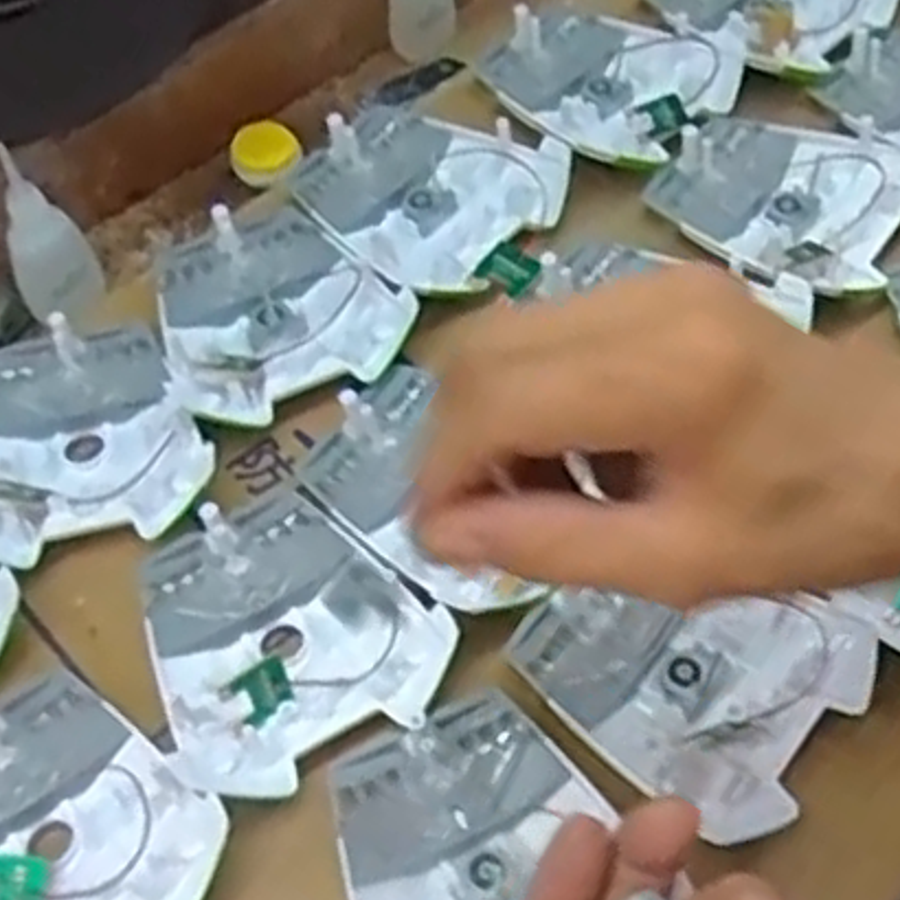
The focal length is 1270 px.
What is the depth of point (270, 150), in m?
0.580
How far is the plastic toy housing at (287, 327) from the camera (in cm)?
52.7
